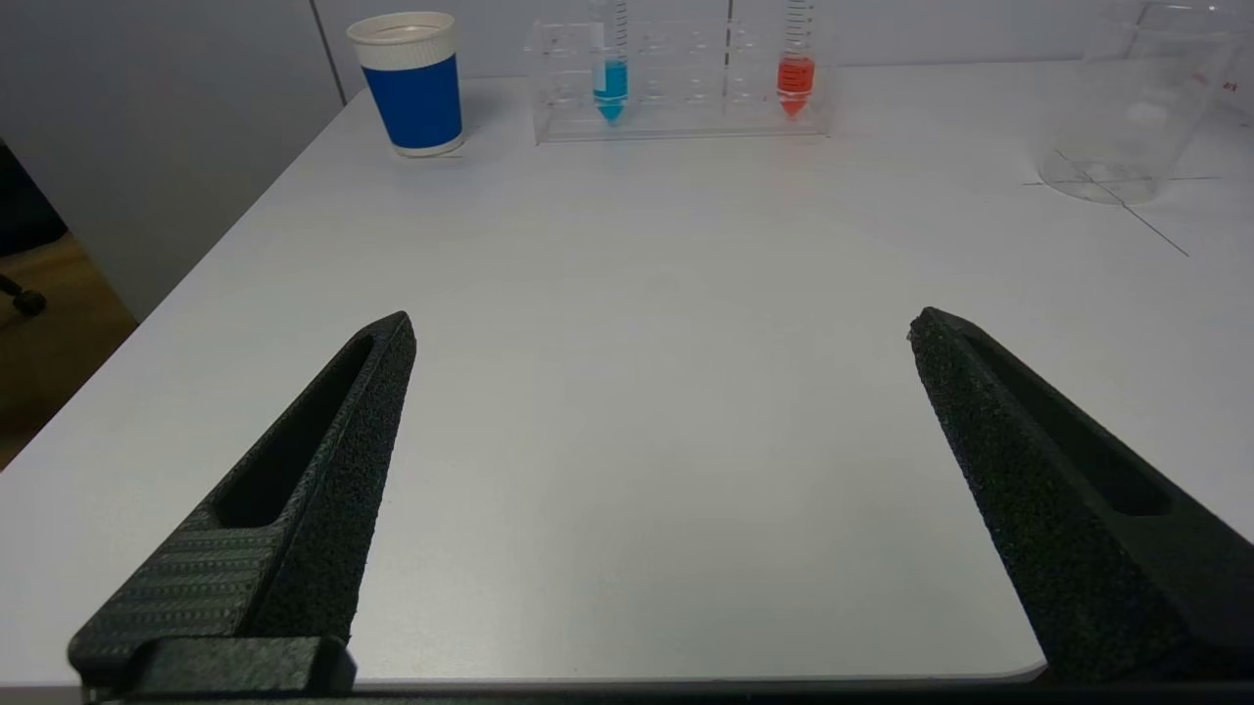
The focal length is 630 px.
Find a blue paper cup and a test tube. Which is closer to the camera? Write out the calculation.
Blue paper cup: at (407, 42), depth ≈ 45.1 cm
Test tube: at (611, 65), depth ≈ 50.5 cm
Comparison: 45.1 < 50.5
Closer: blue paper cup
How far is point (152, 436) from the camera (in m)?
0.30
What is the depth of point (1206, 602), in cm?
6.3
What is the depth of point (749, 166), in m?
0.48
